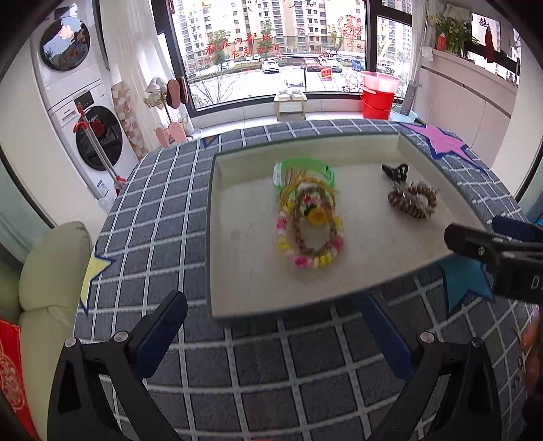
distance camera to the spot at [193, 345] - 0.146 metres
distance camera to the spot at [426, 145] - 0.299 metres
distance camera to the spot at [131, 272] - 0.195 metres
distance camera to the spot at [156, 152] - 0.367 metres
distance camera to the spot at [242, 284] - 0.175 metres
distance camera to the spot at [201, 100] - 1.623 metres
